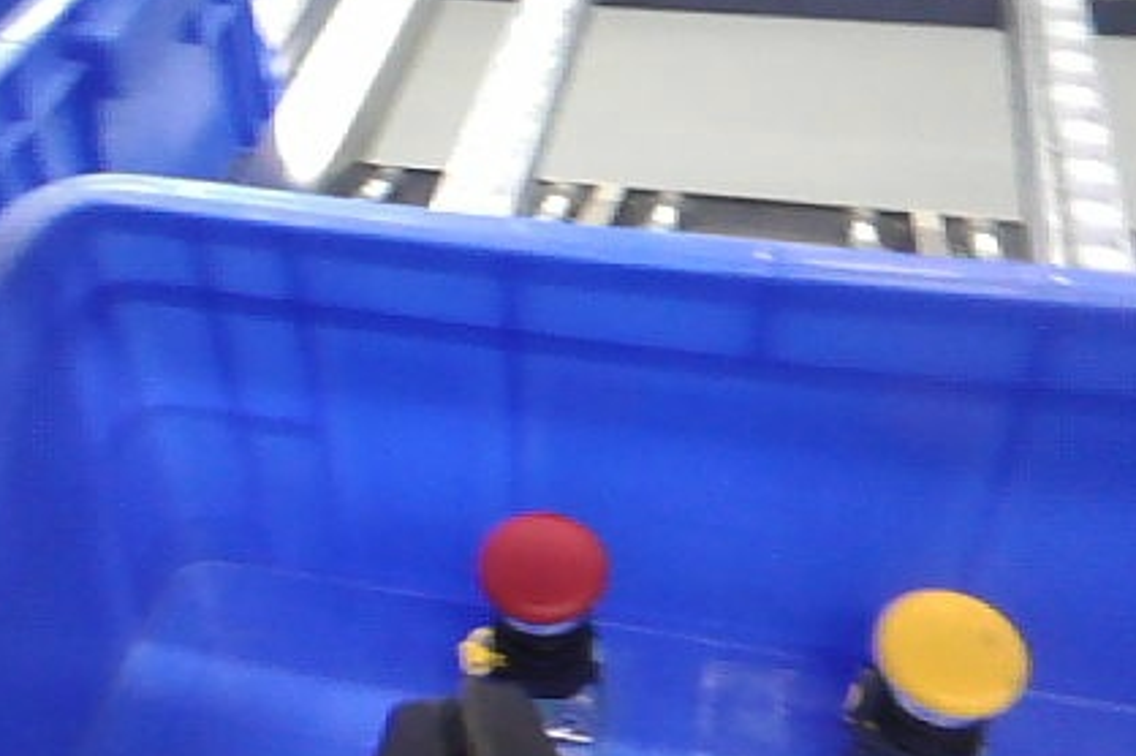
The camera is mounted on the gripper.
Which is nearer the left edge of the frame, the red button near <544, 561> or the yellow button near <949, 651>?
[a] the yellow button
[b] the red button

b

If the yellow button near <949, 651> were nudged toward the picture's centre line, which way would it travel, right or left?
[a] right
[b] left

b

